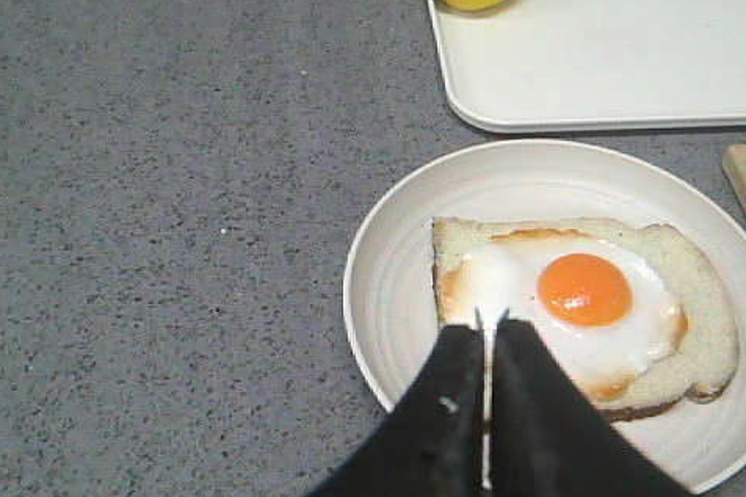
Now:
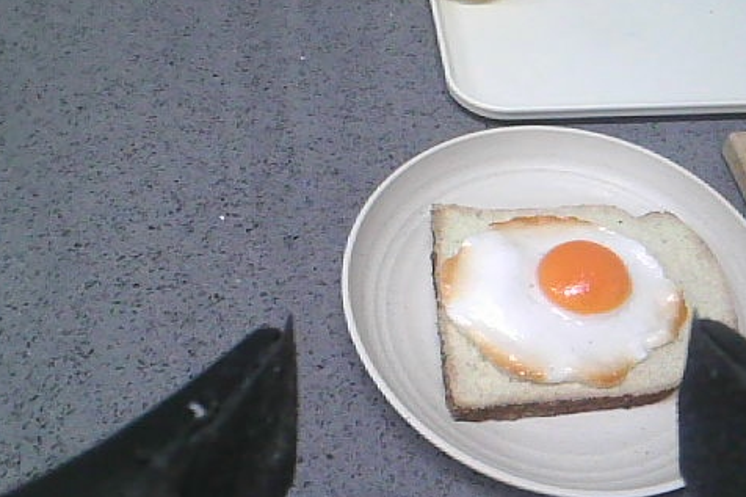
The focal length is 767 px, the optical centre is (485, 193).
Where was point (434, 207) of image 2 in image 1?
[435, 220]
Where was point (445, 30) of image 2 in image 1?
[446, 44]
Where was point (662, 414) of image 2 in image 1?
[662, 427]
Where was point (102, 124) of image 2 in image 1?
[104, 139]
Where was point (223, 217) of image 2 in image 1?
[224, 230]
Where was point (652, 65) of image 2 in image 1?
[652, 78]
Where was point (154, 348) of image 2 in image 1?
[155, 362]
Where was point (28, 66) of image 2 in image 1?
[32, 81]
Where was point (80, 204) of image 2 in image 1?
[82, 218]
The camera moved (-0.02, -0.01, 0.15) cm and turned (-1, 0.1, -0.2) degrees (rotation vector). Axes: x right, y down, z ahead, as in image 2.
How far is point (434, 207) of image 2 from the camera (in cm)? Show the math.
Same point in image 1: (435, 220)
Lens distortion: small
With the camera's turn undone = (435, 220) rotated by (1, -0.1, 0.2) degrees = (434, 206)
Disparity in y = 206 - 207 = -1 px, too small to triangulate
Depth by eye: about 37.2 cm
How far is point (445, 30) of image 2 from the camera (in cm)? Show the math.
Same point in image 1: (446, 44)
Lens distortion: small
With the camera's turn undone = (446, 44) rotated by (1, -0.1, 0.2) degrees = (445, 30)
Disparity in x = 445 - 445 = 0 px, too small to triangulate
Depth by eye: about 50.2 cm
